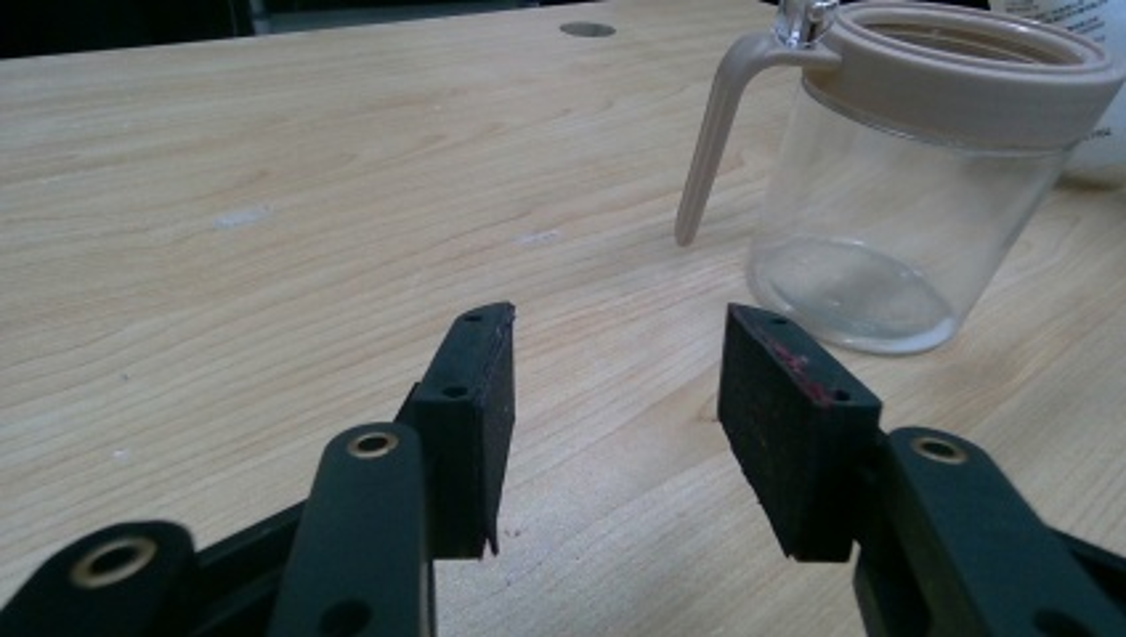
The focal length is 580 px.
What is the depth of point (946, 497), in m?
0.058
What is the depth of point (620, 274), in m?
0.226
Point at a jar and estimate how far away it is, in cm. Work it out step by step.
Pixel: (906, 181)
Endpoints: (733, 43), (1018, 233)
Size in the image = √((1018 - 733)² + (233 - 43)²) = 343 px
Physical size ≈ 10.2 cm
Distance from the camera = focal length × physical size / size in the image = 580 × 10.2 / 343 = 17.2 cm
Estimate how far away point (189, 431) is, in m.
0.160
